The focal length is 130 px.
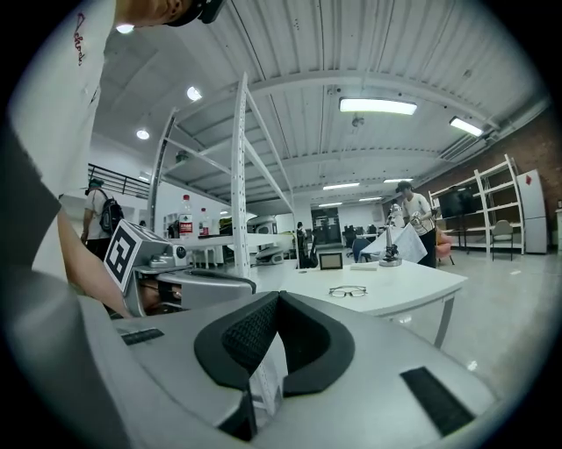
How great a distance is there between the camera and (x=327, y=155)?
2.844 meters

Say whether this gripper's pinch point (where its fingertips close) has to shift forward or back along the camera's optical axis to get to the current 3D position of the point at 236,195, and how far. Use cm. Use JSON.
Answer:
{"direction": "forward", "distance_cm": 31.8}

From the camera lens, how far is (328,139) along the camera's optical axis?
7.895 feet

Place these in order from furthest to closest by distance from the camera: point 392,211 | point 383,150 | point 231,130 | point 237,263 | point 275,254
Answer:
1. point 383,150
2. point 275,254
3. point 231,130
4. point 392,211
5. point 237,263

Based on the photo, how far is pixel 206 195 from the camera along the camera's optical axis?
103.2 centimetres

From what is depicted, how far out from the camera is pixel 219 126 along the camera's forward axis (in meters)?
0.817

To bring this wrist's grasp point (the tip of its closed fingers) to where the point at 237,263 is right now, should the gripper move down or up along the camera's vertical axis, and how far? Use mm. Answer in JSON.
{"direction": "down", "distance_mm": 74}

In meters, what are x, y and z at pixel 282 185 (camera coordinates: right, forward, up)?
(0.015, 2.096, 0.626)

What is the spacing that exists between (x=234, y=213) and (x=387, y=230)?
877mm

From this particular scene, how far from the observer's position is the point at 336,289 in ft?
1.679

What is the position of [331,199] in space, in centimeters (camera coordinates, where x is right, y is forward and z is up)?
(172.9, 438.0, 85.2)

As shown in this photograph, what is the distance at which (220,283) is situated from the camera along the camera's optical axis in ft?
0.385

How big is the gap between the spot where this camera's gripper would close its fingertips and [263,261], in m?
1.844

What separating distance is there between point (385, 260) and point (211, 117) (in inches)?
59.64

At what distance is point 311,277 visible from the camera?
2.385 ft

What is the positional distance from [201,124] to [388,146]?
12.616 feet

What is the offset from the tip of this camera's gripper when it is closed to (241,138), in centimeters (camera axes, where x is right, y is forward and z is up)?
(-15.3, 36.6, 39.9)

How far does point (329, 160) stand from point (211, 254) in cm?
406.3

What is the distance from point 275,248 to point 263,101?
2158mm

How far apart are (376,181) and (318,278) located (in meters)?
5.003

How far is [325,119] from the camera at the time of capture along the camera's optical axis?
1.875m

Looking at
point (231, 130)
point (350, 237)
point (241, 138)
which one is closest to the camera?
point (241, 138)

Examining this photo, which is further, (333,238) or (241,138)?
(333,238)

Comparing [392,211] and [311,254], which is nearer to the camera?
[392,211]

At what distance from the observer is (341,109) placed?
4.252 ft

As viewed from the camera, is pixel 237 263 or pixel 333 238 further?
pixel 333 238

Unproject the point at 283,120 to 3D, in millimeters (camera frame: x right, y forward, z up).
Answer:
(30, 1891, 1736)
